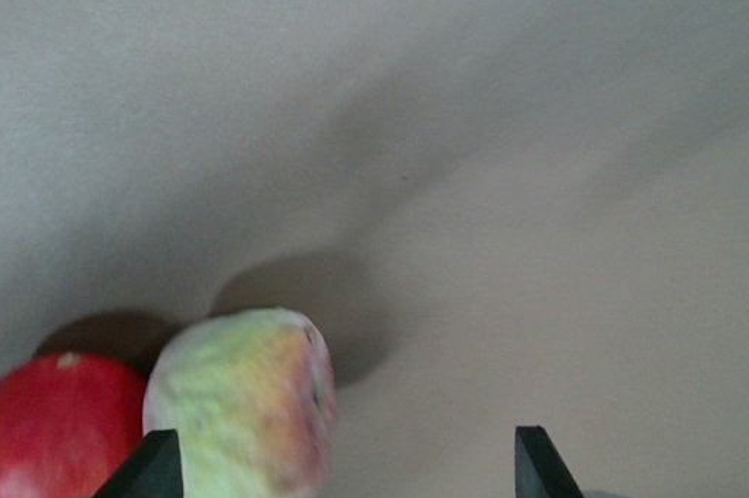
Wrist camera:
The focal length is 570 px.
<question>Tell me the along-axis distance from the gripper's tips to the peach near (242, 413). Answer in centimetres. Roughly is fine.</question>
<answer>about 3 cm</answer>
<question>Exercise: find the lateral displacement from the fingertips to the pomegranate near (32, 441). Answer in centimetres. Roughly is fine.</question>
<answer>11 cm left</answer>
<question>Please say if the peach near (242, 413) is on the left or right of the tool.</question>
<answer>left</answer>
